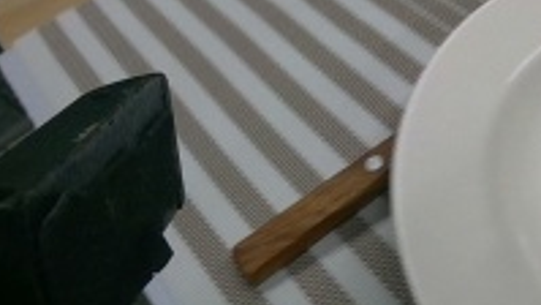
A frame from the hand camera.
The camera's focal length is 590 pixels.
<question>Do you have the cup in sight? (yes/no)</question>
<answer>No</answer>
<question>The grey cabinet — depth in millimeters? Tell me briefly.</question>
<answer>No grey cabinet in view, so I can't say.</answer>
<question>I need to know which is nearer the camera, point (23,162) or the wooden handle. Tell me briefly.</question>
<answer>I'd say point (23,162).</answer>
